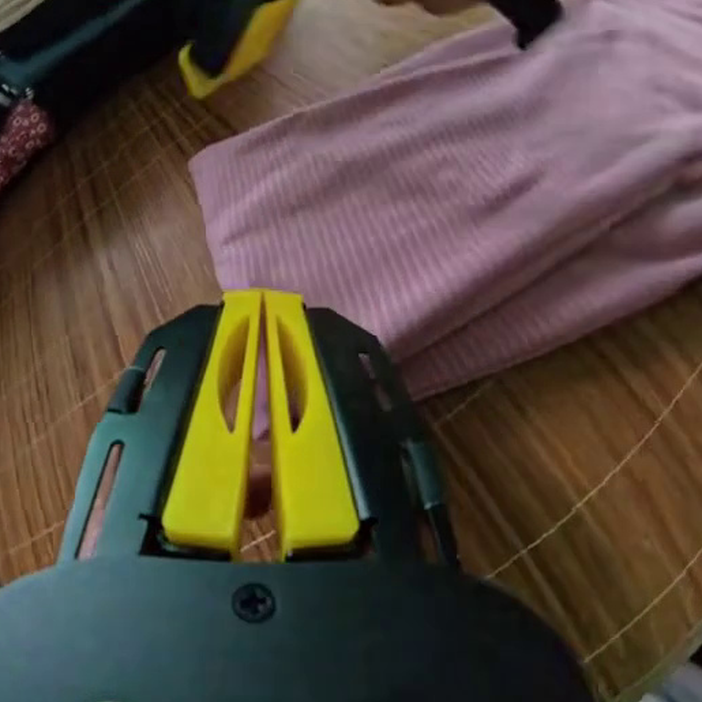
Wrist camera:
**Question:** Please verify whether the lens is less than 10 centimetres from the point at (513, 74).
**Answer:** No.

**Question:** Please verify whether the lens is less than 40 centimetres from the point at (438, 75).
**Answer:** Yes.

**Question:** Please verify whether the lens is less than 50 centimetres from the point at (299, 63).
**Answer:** Yes.

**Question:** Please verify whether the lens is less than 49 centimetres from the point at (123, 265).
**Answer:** Yes.

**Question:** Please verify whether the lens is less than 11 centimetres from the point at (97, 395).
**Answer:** No.

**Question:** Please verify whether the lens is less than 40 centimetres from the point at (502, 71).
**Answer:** Yes.

